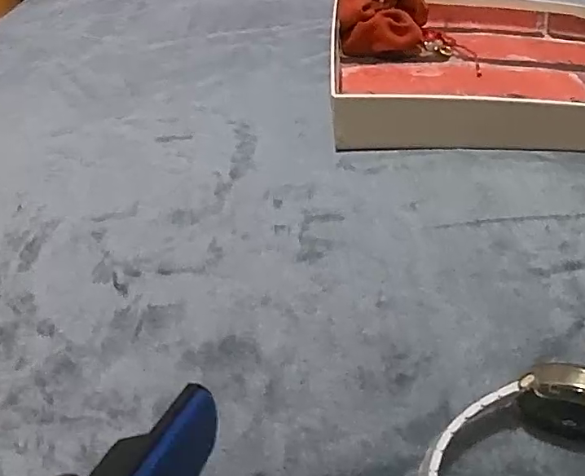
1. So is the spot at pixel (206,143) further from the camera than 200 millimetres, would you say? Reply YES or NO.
YES
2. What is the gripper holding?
The gripper doesn't appear to be holding anything.
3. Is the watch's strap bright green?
No, it's white.
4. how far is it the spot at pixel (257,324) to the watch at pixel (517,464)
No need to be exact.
114 millimetres
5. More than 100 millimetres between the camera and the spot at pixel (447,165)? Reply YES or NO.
YES
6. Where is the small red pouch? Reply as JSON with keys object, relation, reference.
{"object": "red pouch", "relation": "in", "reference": "box"}
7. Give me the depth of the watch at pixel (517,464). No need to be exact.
145 millimetres
